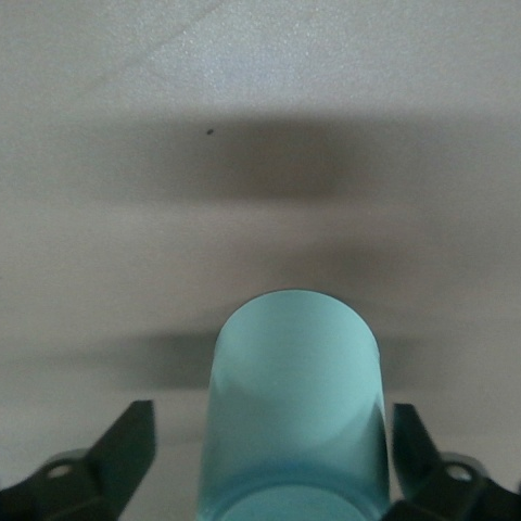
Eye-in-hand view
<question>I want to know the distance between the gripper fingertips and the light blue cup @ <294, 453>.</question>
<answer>6.0 cm</answer>
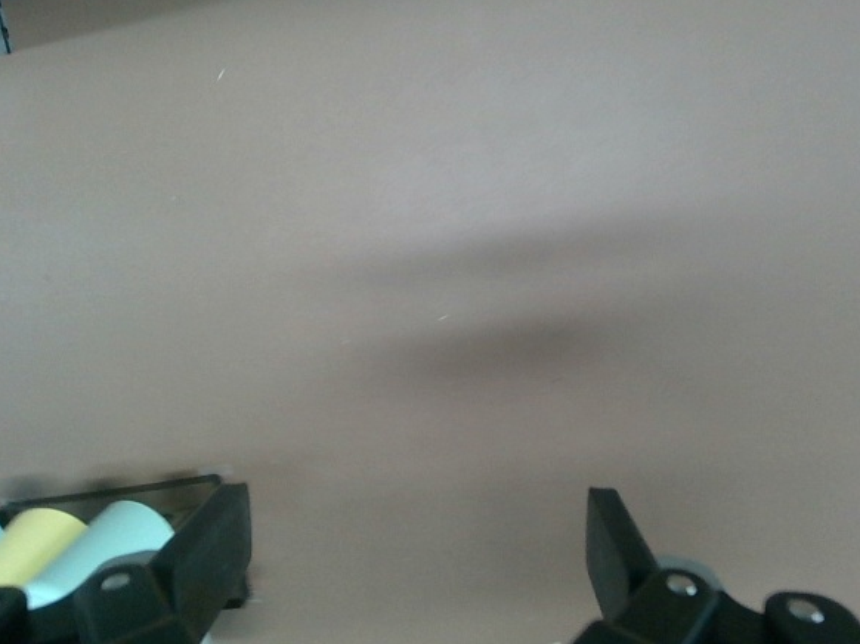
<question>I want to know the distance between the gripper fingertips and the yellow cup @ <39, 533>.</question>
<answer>43.6 cm</answer>
